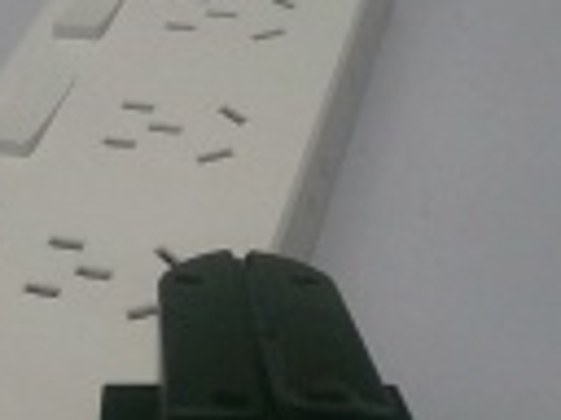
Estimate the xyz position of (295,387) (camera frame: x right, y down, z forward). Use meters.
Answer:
(0.001, 0.015, 0.081)

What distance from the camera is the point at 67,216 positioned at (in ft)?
0.668

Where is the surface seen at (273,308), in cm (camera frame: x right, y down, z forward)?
(-0.1, 1.0, 9.7)

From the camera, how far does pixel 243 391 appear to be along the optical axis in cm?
8.1

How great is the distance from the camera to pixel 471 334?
210 millimetres

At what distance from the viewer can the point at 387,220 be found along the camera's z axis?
0.234m

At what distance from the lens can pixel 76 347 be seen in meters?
0.179

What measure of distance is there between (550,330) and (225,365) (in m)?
0.138

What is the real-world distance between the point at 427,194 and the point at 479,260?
2.3 cm

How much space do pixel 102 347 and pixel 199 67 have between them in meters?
0.085

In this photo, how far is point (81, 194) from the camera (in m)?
0.208

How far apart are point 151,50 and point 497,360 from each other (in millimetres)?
112

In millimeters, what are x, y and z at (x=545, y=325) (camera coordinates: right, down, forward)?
(55, 25, 211)

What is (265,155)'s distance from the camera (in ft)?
0.699

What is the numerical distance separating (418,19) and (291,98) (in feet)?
0.256

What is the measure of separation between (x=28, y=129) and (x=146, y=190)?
36 millimetres

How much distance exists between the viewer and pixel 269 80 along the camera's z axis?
230mm

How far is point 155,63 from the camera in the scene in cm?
23.9
